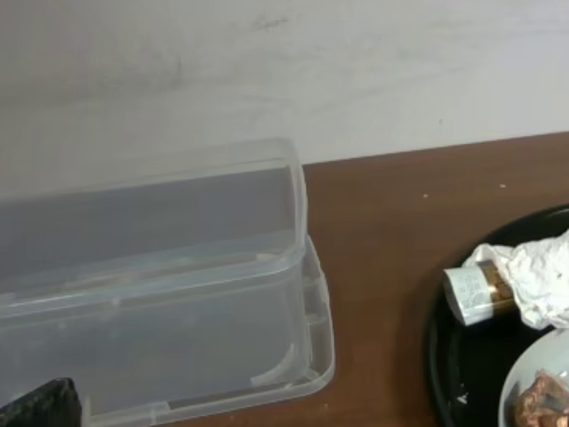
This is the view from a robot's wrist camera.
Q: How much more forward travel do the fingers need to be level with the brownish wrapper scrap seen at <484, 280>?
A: 212 millimeters
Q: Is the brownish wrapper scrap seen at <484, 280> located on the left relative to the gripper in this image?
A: nope
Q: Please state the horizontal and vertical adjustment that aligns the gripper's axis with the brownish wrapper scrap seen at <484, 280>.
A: 102 millimeters right, 106 millimeters down
